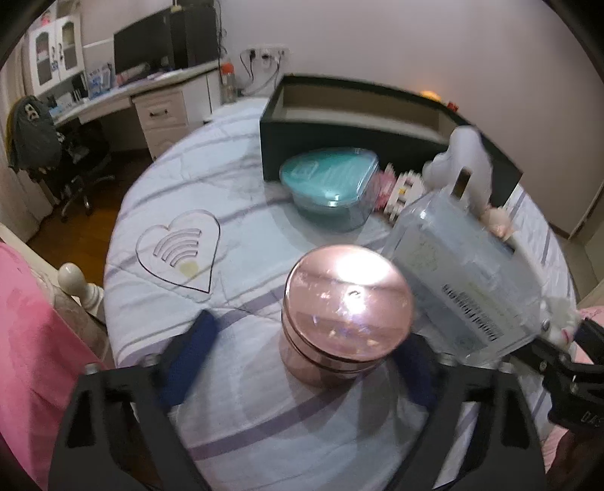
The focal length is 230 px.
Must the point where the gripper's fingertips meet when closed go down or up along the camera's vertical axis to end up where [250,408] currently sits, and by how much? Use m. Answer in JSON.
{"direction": "down", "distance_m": 0.037}

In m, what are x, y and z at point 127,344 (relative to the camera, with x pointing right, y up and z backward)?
(-0.097, -0.055, -0.099)

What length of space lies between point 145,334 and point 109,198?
1763 mm

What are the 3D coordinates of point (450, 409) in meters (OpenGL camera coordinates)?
(0.044, -0.045, -0.042)

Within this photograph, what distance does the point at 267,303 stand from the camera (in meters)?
0.120

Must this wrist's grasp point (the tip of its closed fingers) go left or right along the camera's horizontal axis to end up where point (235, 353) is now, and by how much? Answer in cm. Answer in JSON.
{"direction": "left", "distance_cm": 2.9}

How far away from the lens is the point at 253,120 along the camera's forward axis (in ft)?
0.924

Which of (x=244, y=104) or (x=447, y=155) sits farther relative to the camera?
(x=244, y=104)

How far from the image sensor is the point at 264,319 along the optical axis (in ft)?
0.374

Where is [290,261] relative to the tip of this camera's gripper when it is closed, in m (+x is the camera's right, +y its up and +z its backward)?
(-0.003, 0.027, -0.007)

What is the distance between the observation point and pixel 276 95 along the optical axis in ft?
0.752

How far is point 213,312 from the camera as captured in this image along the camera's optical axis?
0.115 meters

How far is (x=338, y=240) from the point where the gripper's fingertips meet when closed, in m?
0.052

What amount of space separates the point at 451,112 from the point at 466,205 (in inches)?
11.55

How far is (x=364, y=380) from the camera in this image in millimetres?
95

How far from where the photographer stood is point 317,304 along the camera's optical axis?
0.228 ft

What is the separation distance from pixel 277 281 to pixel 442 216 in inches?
3.60

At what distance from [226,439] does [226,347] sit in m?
0.047

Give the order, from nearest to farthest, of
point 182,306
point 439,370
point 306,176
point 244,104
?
point 439,370, point 182,306, point 306,176, point 244,104

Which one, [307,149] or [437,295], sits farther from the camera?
[307,149]

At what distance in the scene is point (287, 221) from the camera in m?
0.159

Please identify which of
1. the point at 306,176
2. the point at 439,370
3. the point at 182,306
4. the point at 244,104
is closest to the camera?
the point at 439,370

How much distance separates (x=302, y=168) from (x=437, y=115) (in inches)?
13.39

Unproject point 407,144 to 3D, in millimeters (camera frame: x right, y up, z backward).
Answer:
(90, 84, -158)

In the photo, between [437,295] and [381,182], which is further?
[381,182]

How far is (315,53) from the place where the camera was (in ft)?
3.163

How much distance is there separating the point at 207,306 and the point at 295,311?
0.069 meters
